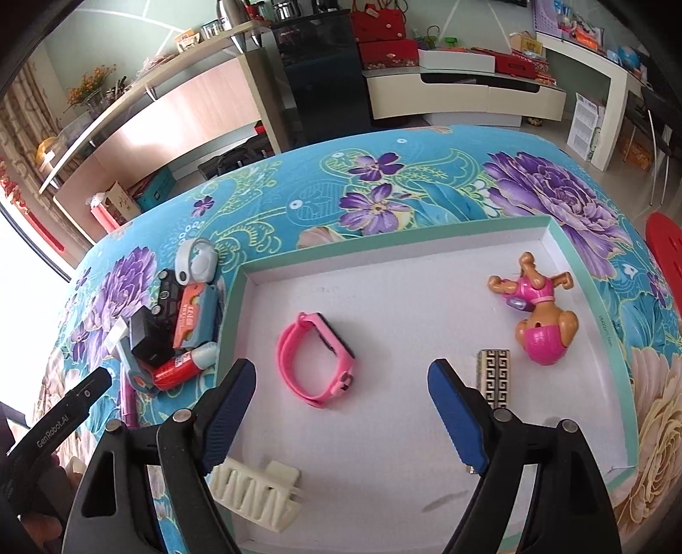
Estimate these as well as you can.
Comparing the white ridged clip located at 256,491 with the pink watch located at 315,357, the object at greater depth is the pink watch.
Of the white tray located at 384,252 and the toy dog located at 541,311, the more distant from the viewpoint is the white tray.
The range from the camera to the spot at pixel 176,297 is 23.1 cm.
